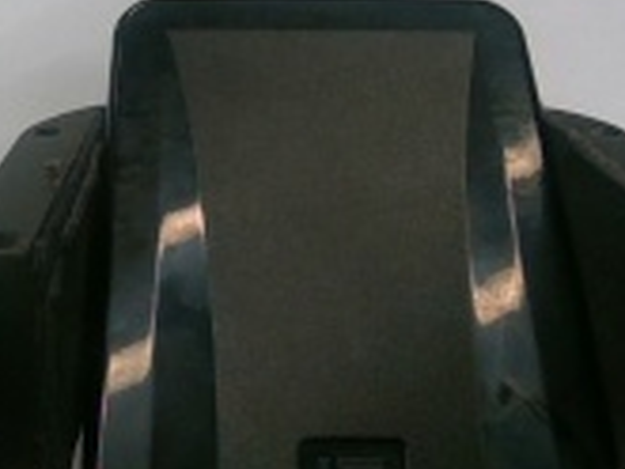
**Tell me the distance from the viewpoint to the black eraser located at 320,274. (in m) A rough figure will do. Answer in a sentence.**
The black eraser located at 320,274 lies at roughly 0.08 meters from the camera.

**is point 96,433 further away than 0.15 meters from cam
Write 1 for yes and 0 for no.**
0

**In this image, which is closer: point 475,35 or point 32,459? Answer in a sentence.**
Of point 475,35 and point 32,459, nearest the camera position is point 32,459.

**Check: point 202,349 nearer than 0.2 meters to camera? Write 1 for yes and 0 for no.**
1

**Checking: how far is point 202,183 from my camera right now? (in m) A rough figure will do. Tell me briefly.**
The depth at point 202,183 is 0.09 meters.

**depth of point 73,221
(in m) A rough figure will do. Tell me briefly.**
From the lens, point 73,221 is about 0.08 meters away.

**How far is point 585,425 from where the picture was taken? (in m) A rough figure will do. Tell me briefly.**
Point 585,425 appears at a camera distance of 0.08 meters.

